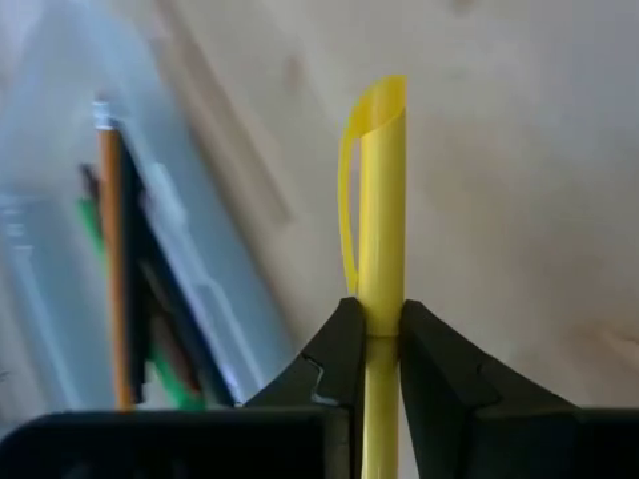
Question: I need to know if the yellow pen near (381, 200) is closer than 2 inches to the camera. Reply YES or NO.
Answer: NO.

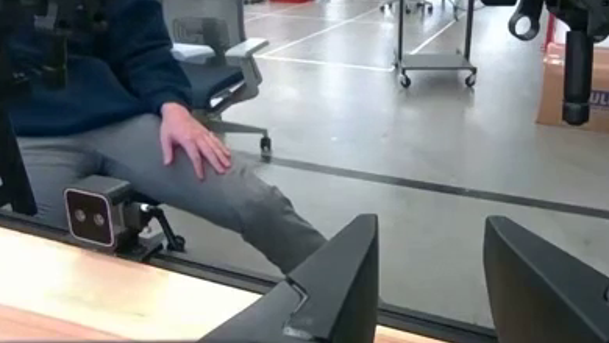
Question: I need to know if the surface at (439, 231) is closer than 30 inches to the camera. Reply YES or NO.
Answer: NO.

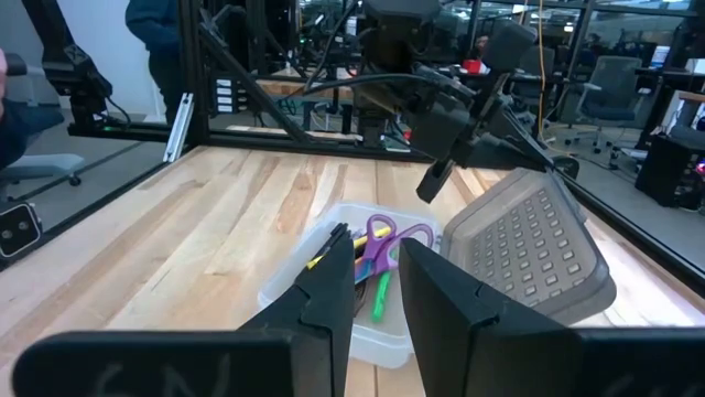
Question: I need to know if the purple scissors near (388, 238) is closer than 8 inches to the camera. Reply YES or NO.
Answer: NO.

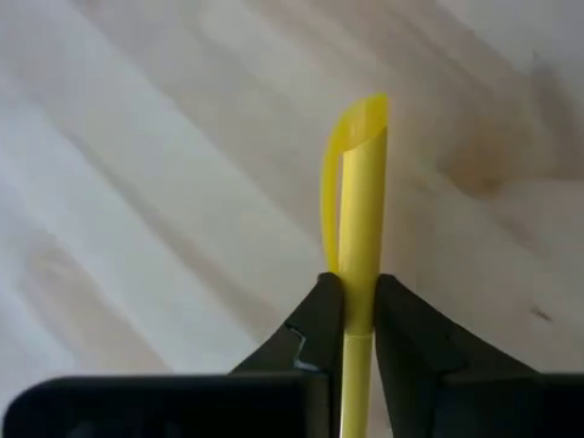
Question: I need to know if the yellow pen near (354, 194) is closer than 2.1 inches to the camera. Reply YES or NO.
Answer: NO.

